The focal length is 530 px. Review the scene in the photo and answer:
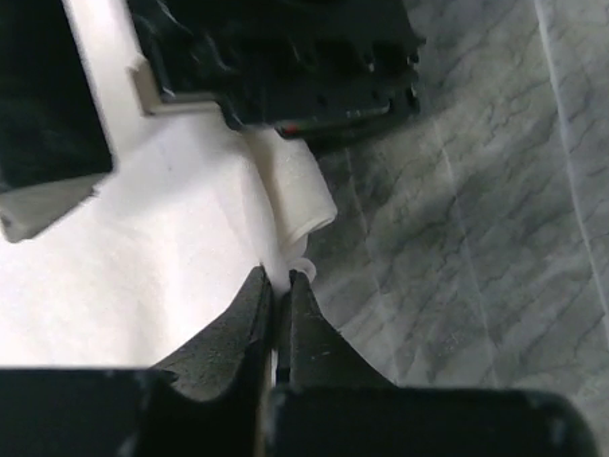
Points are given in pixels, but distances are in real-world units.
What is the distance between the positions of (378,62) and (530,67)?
8.0cm

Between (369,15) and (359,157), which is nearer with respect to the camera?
(369,15)

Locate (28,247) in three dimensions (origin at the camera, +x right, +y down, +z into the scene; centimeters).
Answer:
(-10.5, 0.7, 19.8)

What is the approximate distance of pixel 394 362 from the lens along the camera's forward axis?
0.198 m

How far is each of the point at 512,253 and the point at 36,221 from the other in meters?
0.151

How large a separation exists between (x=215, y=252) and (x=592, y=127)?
138 millimetres

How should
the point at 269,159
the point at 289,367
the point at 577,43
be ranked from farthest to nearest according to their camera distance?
the point at 577,43 → the point at 269,159 → the point at 289,367

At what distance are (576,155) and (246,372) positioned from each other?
0.150 metres

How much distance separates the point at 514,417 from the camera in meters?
0.032

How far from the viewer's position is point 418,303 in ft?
0.636

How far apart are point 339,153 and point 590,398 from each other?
0.125m

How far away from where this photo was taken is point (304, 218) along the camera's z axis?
14.1cm

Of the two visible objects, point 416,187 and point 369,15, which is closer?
point 369,15

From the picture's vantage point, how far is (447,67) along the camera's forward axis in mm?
184

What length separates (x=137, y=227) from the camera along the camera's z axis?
0.198 metres

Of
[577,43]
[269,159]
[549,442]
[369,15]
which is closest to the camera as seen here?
[549,442]

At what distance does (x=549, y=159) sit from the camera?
180mm

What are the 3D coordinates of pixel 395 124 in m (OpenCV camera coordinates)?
(0.027, -0.031, 0.155)

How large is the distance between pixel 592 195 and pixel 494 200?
0.106 ft

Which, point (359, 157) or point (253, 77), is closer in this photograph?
point (253, 77)

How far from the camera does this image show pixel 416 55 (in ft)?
0.439

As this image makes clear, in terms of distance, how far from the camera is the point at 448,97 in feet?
0.605

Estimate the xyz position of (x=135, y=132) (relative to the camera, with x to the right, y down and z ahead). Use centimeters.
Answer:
(-6.1, -3.5, 19.0)
